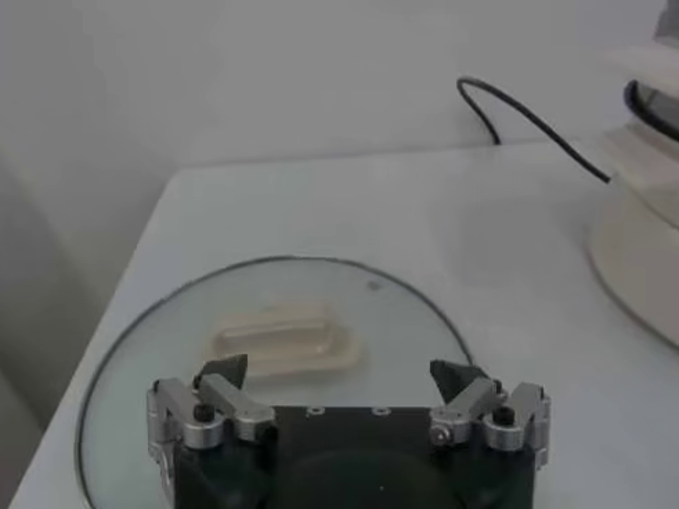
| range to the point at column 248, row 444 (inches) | 5.9 |
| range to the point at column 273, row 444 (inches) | 5.9 |
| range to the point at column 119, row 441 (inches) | 11.6 |
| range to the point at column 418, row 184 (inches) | 22.4 |
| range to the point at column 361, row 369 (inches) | 13.4 |
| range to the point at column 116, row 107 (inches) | 22.7 |
